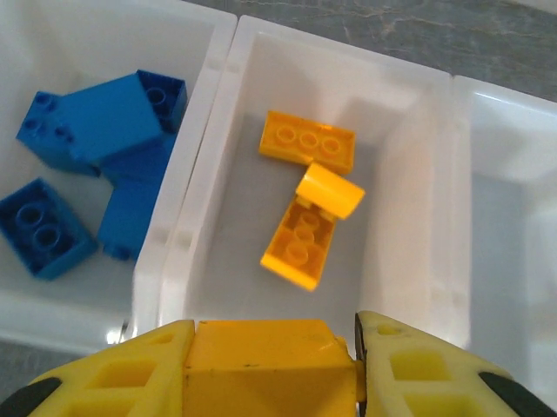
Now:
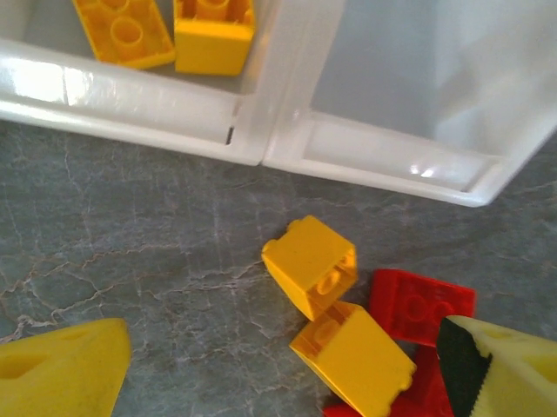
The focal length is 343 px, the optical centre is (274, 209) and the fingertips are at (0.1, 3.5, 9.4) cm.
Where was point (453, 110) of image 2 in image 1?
[547, 337]
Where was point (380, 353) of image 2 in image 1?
out of view
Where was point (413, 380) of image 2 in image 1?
out of view
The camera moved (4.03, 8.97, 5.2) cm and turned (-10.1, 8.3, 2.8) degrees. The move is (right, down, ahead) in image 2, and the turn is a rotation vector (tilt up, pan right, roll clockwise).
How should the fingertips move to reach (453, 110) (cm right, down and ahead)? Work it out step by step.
In image 1: (547, 337)
Lens distortion: small
Corrected for the turn = (547, 337) rotated by (10.1, -8.3, -2.8) degrees = (468, 253)
Disparity in y = 253 - 110 = 143 px
Pixels from centre = 253 - 209 = 44 px
Depth = (focal length * move down - pixels from centre * move ahead) / disparity = (343 * 8.97 - 44 * 5.2) / 143 = (3076.71 - 228.8) / 143 = 2847.91 / 143 = 19.9 cm
Right of the camera = (x - centre x) * depth / focal length = (453 - 274) * 19.9 / 343 = 10.4 cm
Down from the camera = (y - centre y) * depth / focal length = (110 - 209) * 19.9 / 343 = -5.7 cm
From the fingertips = (right, down, depth) - fingertips = (10.4, -5.7, 19.9) - (0.1, 3.5, 9.4) = (10.3, -9.2, 10.5) cm
Is that point where the fingertips would close? no
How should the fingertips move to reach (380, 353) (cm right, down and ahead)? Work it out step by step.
In image 1: out of view, so can't triangulate
Estimated depth ≈ 14.7 cm
Right of the camera = (x - centre x) * depth / focal length = (380 - 274) * 14.7 / 343 = 4.5 cm
Down from the camera = (y - centre y) * depth / focal length = (353 - 209) * 14.7 / 343 = 6.2 cm
From the fingertips = (right, down, depth) - fingertips = (4.5, 6.2, 14.7) - (0.1, 3.5, 9.4) = (4.4, 2.7, 5.3) cm
Is that point where the fingertips would close? no
